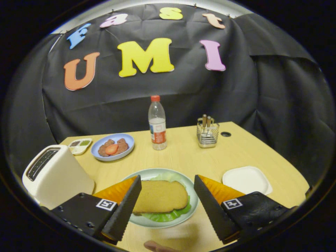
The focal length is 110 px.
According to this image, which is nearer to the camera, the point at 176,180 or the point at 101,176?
the point at 176,180

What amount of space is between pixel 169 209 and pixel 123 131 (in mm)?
689

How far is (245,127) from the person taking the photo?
2.779 ft

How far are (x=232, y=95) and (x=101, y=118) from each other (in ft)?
3.271

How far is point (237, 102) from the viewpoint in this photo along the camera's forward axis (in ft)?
2.524

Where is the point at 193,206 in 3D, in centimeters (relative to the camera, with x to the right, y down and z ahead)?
(5.3, 19.5, 17.3)

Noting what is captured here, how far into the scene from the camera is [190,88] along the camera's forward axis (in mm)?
721

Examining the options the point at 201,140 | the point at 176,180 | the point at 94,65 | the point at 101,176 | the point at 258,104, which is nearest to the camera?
the point at 176,180

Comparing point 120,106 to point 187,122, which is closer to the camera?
point 120,106

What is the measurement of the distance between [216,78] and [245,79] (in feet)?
0.947

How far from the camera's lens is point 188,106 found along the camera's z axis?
768 millimetres

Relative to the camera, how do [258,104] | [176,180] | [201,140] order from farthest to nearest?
1. [258,104]
2. [201,140]
3. [176,180]

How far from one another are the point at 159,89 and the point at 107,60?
461 millimetres

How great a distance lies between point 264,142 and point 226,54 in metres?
0.915

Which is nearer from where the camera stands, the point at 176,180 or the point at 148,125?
the point at 176,180

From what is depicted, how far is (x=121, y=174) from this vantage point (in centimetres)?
31.3

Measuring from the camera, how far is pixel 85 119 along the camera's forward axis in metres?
0.662

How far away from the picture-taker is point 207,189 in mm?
97

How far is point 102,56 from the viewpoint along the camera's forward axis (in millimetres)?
534

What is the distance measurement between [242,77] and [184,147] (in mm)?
796

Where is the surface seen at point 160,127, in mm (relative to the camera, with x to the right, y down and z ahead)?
(-28, 5, 415)

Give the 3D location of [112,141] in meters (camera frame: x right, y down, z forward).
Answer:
(-0.275, 0.085, 0.507)

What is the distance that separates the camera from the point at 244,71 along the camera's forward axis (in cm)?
65.6
